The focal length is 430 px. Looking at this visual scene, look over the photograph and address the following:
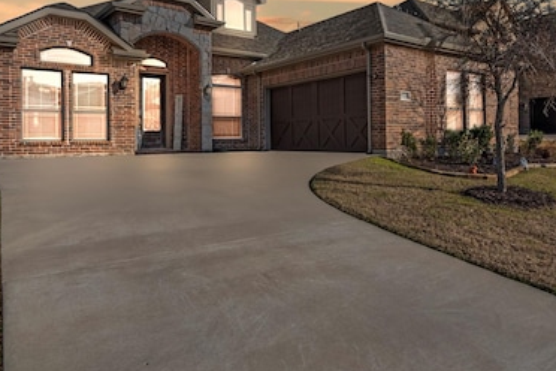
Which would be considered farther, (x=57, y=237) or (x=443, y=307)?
(x=57, y=237)

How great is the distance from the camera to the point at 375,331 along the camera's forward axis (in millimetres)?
3320

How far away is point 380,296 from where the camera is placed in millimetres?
3896

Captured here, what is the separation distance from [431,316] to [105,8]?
50.1 feet

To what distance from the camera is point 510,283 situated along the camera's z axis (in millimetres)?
4250

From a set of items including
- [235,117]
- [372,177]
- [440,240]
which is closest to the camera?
[440,240]

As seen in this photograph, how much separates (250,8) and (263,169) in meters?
11.6

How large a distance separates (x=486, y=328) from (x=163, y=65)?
51.9 feet

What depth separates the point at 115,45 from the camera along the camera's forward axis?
14.2m

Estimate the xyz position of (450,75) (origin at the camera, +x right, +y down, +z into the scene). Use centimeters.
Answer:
(590, -375, 1404)

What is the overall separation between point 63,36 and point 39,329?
12.3m

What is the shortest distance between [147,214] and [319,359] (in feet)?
13.3

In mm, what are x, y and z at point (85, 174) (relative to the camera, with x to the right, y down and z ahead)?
(-4133, -298, 9892)

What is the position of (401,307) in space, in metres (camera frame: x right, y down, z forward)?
(1.05, 1.01, 3.71)

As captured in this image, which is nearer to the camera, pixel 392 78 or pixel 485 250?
pixel 485 250

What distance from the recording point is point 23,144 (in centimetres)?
1315

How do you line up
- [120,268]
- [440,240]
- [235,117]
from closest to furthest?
[120,268] → [440,240] → [235,117]

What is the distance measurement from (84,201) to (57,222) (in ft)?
3.86

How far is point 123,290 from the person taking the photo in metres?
4.00

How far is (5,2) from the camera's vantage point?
41.5 feet

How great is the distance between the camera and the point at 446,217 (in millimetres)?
6237

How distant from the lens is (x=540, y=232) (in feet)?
18.5

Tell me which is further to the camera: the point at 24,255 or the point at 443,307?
the point at 24,255
